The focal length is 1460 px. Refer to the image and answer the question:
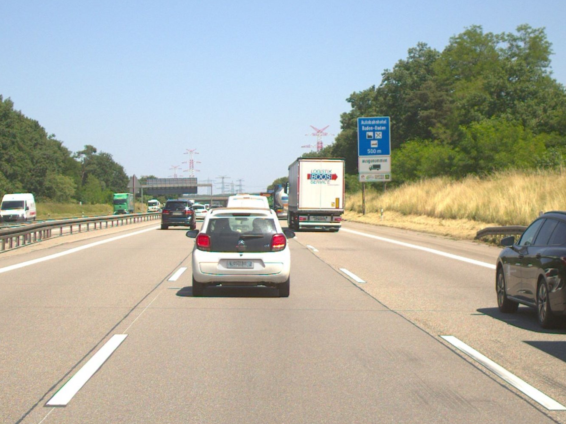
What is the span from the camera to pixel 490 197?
77.9 meters

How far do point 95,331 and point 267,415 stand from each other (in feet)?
22.8

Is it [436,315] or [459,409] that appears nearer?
[459,409]

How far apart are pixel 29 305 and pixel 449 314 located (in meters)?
6.08

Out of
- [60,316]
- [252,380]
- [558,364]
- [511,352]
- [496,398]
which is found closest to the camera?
[496,398]

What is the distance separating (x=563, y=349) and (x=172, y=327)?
195 inches

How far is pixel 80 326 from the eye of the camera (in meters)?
18.0

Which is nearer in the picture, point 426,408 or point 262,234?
point 426,408

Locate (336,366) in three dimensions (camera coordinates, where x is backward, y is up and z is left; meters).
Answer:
(-13.98, -1.47, -0.51)

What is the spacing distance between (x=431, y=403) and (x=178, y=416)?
2076 millimetres

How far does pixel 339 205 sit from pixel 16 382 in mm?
66892

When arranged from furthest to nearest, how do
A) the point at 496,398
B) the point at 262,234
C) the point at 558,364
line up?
the point at 262,234
the point at 558,364
the point at 496,398

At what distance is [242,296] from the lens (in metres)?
23.9

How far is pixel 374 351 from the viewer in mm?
15353

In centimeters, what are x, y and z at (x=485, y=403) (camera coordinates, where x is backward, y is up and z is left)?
(-1152, -149, -159)

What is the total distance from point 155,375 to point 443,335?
5.21 metres

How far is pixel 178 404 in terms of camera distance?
438 inches

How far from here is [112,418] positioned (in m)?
10.4

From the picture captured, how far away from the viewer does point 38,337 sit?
647 inches

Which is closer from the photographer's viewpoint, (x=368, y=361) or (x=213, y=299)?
(x=368, y=361)

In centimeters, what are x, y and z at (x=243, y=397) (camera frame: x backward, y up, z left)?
(-1162, -146, 31)

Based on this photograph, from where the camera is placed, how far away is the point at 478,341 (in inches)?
662

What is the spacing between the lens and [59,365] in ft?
45.2
